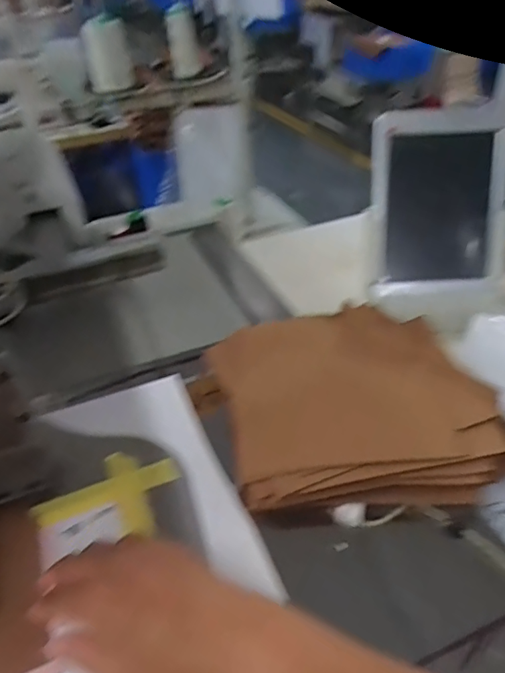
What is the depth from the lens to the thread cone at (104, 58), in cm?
87.7
